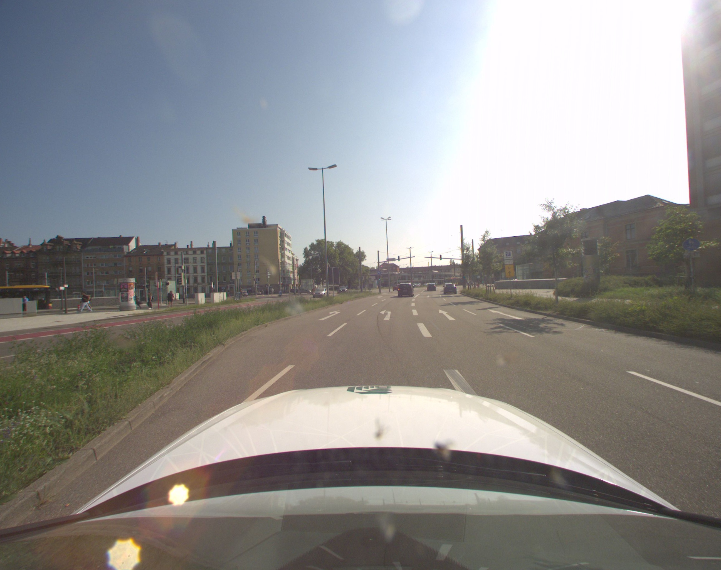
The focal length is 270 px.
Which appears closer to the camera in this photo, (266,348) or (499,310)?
(266,348)

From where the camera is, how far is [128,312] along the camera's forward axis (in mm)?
21496

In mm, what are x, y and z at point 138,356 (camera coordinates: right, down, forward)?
(-4817, 1523, 5719)

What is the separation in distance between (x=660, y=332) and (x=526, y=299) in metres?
8.34

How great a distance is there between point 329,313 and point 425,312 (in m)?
5.33

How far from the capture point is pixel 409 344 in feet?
22.6

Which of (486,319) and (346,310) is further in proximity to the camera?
(346,310)

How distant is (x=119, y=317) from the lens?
58.8 feet

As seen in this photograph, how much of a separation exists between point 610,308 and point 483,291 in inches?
755

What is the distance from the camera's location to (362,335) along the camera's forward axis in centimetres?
811

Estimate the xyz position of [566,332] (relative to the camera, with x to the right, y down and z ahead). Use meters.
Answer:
(6.12, 1.47, 8.23)

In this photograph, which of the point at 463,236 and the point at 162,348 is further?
the point at 463,236

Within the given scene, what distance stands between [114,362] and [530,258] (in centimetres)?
1646

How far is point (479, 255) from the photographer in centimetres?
2513

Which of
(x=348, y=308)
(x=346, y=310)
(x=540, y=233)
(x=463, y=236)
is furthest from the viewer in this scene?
(x=463, y=236)

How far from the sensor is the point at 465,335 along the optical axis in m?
8.00

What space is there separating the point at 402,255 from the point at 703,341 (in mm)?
39705

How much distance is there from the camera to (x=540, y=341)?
691 centimetres

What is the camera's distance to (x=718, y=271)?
60.1ft

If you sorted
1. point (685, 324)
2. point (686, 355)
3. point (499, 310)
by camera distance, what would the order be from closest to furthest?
point (686, 355)
point (685, 324)
point (499, 310)

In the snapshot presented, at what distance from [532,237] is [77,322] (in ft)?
85.9

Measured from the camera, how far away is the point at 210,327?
323 inches

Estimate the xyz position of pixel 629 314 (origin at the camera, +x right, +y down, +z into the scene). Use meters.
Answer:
(8.29, 0.98, 8.47)
